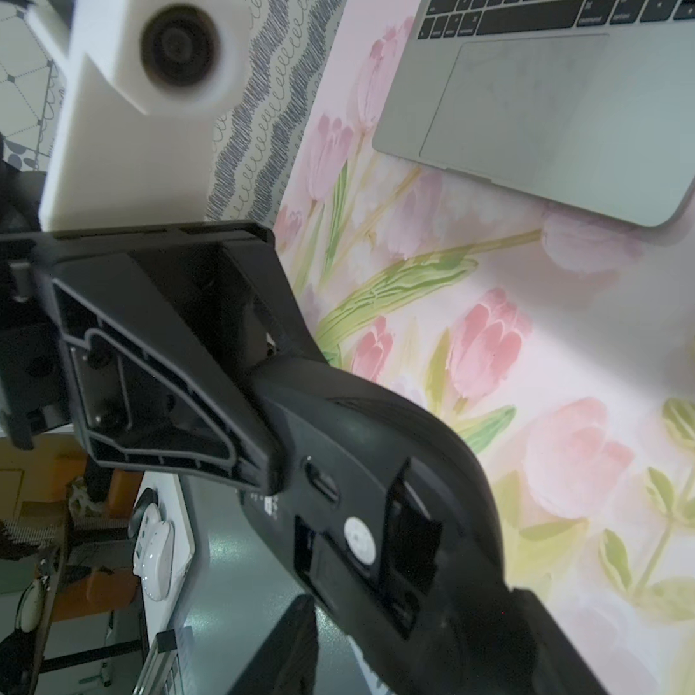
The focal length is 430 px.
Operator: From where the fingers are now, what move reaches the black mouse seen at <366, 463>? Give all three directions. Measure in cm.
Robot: The displacement from the fingertips to the black mouse seen at <366, 463> in the end-effector frame is 1.0 centimetres to the left, 3.2 centimetres up and 1.0 centimetres forward.
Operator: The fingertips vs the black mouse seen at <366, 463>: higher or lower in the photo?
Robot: The fingertips are lower in the photo.
